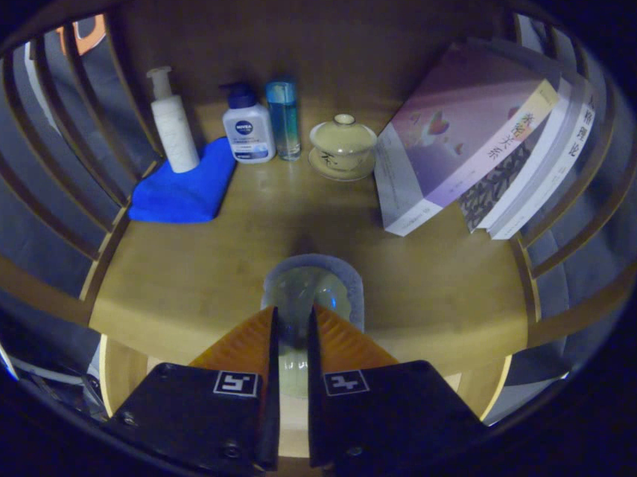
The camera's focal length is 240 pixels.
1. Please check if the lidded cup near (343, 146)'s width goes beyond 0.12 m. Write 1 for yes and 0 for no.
0
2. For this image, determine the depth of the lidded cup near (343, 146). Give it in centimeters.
Roughly 26.2 cm from the viewpoint.
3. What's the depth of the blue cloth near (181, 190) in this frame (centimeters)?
Close to 28.0 cm.
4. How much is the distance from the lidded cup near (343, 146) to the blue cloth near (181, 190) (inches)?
They're about 8.2 in apart.
